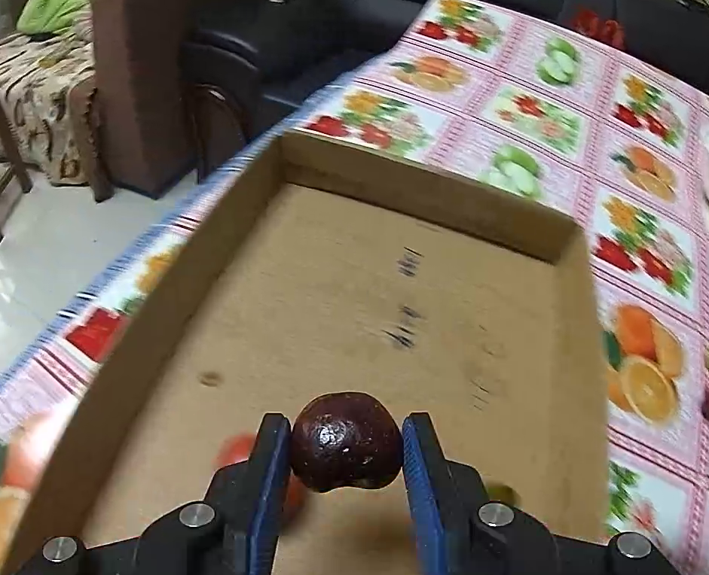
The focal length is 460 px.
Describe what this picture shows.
A gripper holds a shiny, dark reddish-brown round object over a shallow cardboard box on a table covered with a fruit-and-flower patterned cloth.
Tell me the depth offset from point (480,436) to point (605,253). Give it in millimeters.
Roughly 105 millimeters.
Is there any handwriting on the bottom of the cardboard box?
Yes, there are some handwritten marks on the bottom of the box.
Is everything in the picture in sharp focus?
No, parts of the picture look blurry, including the red object partly hidden behind the gripper.
